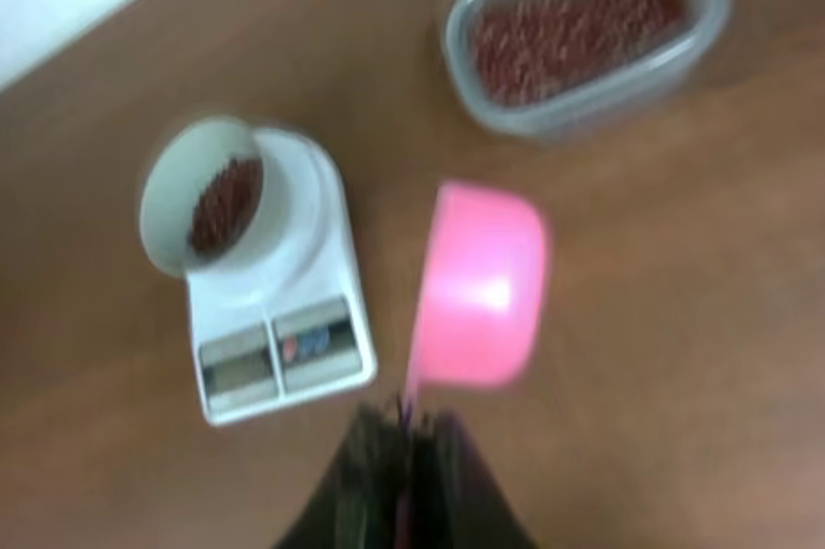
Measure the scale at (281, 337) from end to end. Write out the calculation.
Real span: about 21.9 cm
Edges: (215, 115), (295, 404)
Apparent span = sqrt((295 - 215)^2 + (404 - 115)^2) = 300 px
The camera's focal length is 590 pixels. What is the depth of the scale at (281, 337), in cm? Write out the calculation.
Depth = focal length * real span / apparent span = 590 * 21.9 / 300 = 43.1 cm
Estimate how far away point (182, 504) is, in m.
0.46
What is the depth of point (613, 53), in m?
0.35
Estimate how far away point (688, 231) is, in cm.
34.7
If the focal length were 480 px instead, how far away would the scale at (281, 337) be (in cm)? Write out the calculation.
Depth = focal length * real span / apparent span = 480 * 21.9 / 300 = 35.0 cm
